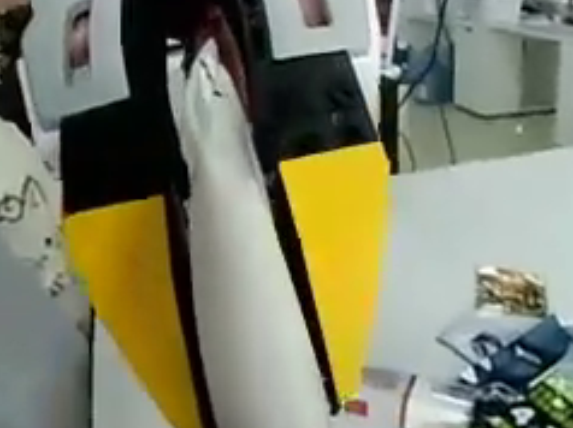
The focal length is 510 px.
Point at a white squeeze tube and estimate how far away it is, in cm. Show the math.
Position in the image: (249, 383)
Endpoints: (204, 360), (309, 334)
Apparent span = sqrt((309 - 204)^2 + (360 - 334)^2) = 108 px
Actual span ≈ 1.9 cm
Depth = focal length * actual span / apparent span = 510 * 1.9 / 108 = 9.0 cm
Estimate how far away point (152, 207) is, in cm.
9.2
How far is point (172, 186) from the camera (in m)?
0.095
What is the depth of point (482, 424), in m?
0.288
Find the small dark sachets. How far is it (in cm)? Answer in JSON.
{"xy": [538, 412], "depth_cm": 28.8}
